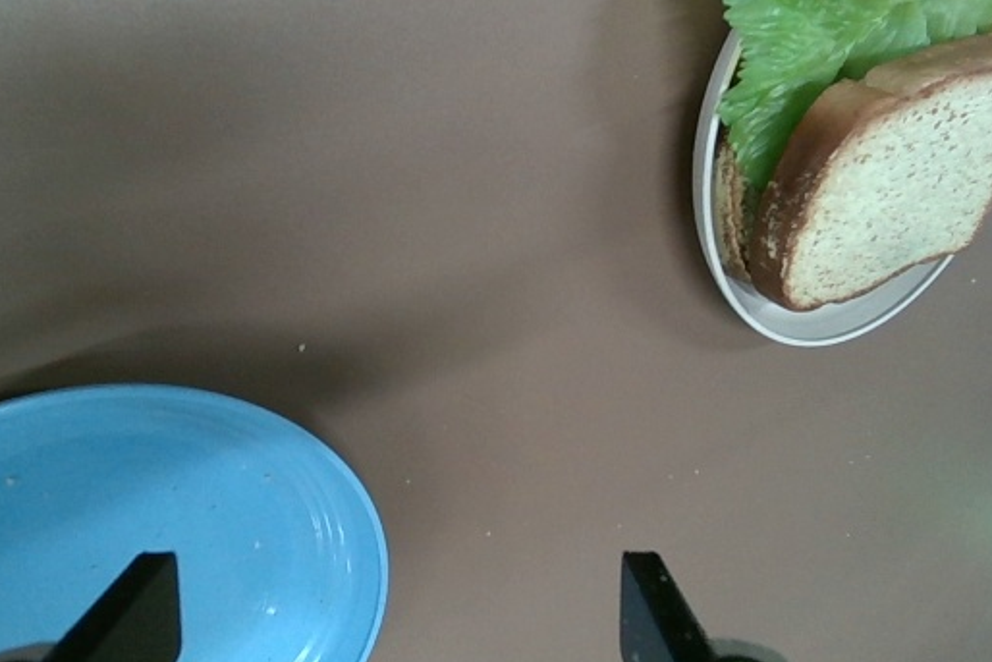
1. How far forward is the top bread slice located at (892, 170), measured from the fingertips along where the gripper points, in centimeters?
approximately 13.0 cm
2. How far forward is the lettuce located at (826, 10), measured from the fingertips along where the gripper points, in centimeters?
approximately 11.7 cm
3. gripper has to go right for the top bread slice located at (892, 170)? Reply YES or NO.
YES
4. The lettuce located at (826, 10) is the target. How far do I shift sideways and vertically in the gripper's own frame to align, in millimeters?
right by 146 mm and up by 151 mm
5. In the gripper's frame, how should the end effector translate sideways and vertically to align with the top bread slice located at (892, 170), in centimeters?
right by 18.0 cm and up by 9.5 cm
